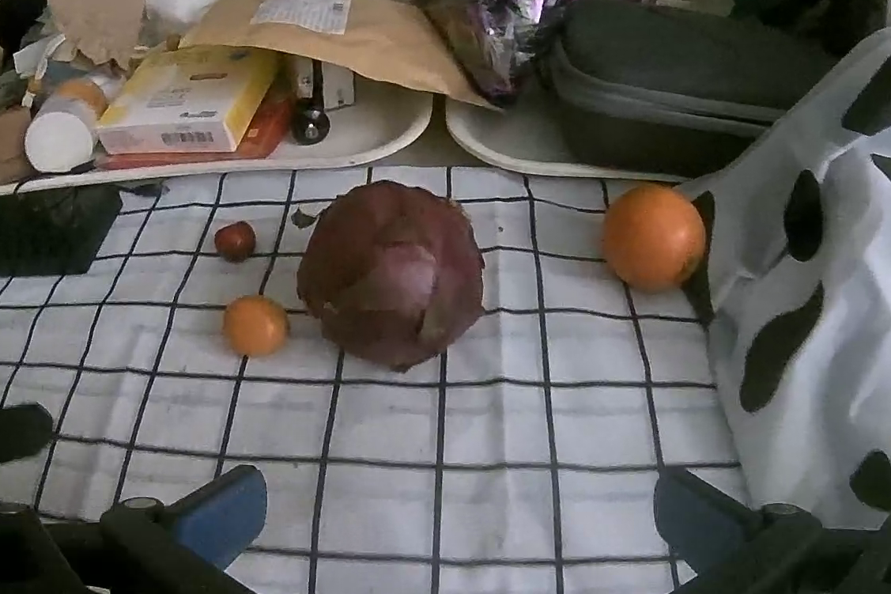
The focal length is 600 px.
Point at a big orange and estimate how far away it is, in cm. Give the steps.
Position in the image: (653, 238)
Edge pixels: (654, 183), (654, 293)
Span in pixels = 293 - 183 = 110 px
True span ≈ 5.2 cm
Depth = focal length × true span / span in pixels = 600 × 5.2 / 110 = 28.4 cm
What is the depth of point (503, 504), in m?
0.223
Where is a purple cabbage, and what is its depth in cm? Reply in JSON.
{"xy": [390, 284], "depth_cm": 21.4}
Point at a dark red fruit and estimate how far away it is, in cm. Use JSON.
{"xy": [234, 242], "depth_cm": 29.3}
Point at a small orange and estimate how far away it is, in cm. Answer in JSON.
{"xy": [255, 325], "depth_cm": 25.1}
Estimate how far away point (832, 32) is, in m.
0.339
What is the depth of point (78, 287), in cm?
28.9
